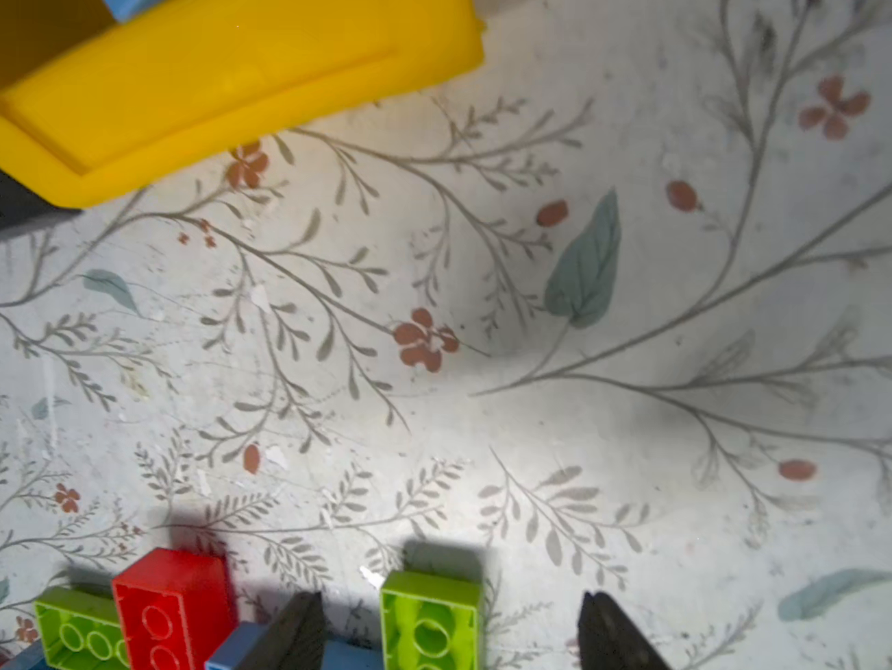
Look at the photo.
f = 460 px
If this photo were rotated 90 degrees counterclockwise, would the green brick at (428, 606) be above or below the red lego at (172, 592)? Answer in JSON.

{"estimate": "above"}

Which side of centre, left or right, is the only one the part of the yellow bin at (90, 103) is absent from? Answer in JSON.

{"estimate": "right"}

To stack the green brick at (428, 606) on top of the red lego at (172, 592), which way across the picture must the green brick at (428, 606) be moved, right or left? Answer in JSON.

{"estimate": "left"}

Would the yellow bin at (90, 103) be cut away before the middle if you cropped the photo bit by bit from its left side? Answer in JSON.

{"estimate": "yes"}

